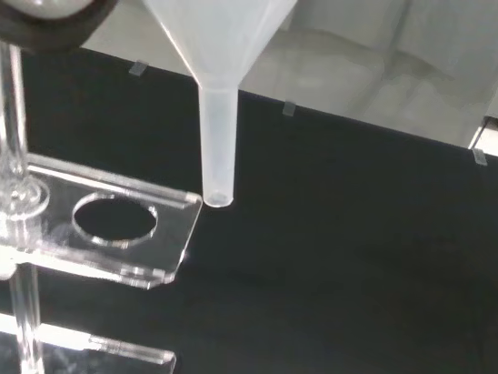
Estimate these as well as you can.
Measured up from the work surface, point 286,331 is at 0.0 cm.
